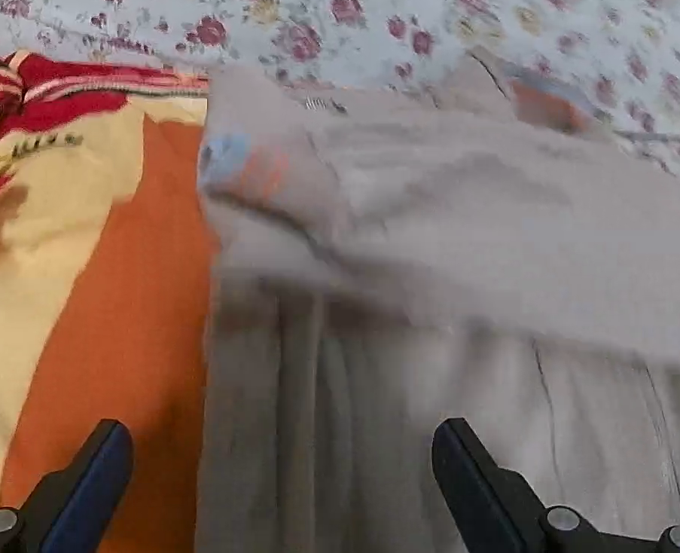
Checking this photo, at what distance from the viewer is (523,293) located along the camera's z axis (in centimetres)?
21.2

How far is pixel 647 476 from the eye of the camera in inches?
6.43

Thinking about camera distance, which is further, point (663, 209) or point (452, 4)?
point (452, 4)

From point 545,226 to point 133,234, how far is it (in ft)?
0.68

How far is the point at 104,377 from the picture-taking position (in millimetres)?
159

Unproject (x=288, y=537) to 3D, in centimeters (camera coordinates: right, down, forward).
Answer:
(-1.4, 7.8, 12.3)

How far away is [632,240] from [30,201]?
1.159 feet

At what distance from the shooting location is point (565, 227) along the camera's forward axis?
230mm

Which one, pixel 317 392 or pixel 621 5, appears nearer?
pixel 317 392

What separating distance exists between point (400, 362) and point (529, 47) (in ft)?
1.09

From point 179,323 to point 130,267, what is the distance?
4.0 cm

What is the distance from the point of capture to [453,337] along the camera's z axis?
0.20 metres

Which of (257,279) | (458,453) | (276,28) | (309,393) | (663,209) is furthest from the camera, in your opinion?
(276,28)

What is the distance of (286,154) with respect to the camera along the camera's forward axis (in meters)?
0.18

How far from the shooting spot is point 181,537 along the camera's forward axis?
12.9 centimetres

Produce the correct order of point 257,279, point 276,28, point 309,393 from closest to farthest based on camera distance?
point 309,393 → point 257,279 → point 276,28

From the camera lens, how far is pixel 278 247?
0.597 ft

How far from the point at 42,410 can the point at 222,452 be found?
0.08 m

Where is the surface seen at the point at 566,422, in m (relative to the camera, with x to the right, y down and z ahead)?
(0.099, 0.060, 0.176)

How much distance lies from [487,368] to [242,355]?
0.337ft

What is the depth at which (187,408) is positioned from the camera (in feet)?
0.52

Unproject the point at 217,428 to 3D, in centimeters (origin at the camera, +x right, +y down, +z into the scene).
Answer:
(-3.9, 4.9, 13.9)
